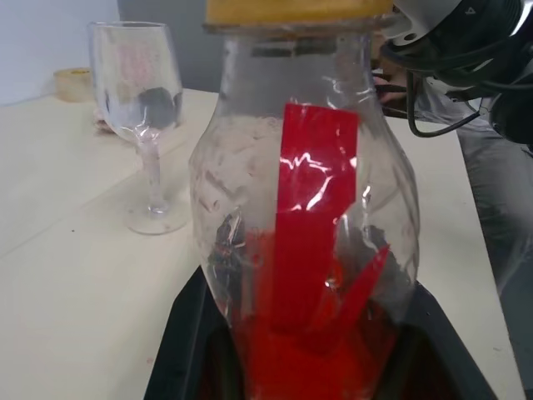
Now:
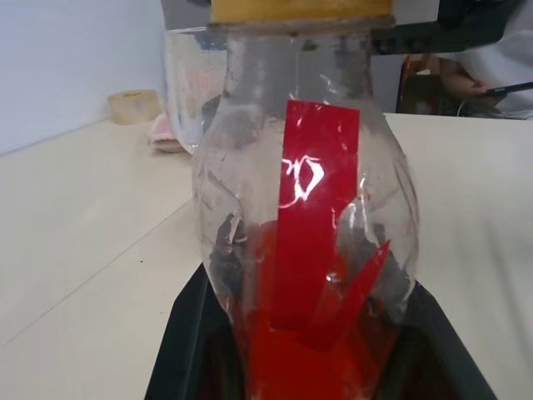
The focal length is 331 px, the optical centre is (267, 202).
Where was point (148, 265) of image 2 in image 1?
[81, 236]
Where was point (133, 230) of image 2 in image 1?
[69, 204]
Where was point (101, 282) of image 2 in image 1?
[32, 250]
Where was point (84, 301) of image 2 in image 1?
[14, 267]
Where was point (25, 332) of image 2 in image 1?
out of view
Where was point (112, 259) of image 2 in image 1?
[46, 230]
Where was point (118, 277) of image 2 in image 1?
[50, 247]
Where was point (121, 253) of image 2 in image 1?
[55, 225]
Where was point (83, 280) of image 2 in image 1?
[14, 248]
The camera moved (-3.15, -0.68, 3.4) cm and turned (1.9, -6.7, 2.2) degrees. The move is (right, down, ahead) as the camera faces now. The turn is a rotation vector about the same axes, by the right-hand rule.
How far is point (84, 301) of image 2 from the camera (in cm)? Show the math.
Same point in image 1: (14, 267)
Lens distortion: small
With the camera's turn undone = (14, 267) rotated by (-1.9, 6.7, -2.2) degrees = (72, 281)
Disparity in y = 281 − 301 = -20 px
Pixels from centre = 281 − 202 = 79 px
Depth = (focal length × move down − pixels from centre × move ahead) / disparity = (331 × (-0.68) − 79 × 3.4) / (-20) = (-225.08 − 268.6) / (-20) = -493.68 / (-20) = 24.7 cm
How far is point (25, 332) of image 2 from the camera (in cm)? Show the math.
Same point in image 1: out of view, so can't triangulate
Estimated depth ≈ 23.2 cm
